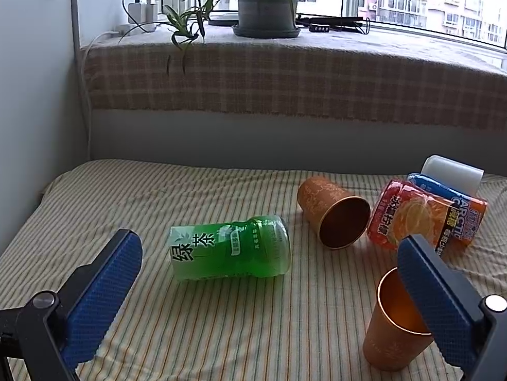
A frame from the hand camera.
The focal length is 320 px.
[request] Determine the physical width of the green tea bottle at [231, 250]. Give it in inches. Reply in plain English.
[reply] I'd say 2.1 in.
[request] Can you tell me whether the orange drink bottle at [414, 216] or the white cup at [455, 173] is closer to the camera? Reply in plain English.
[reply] Going with the orange drink bottle.
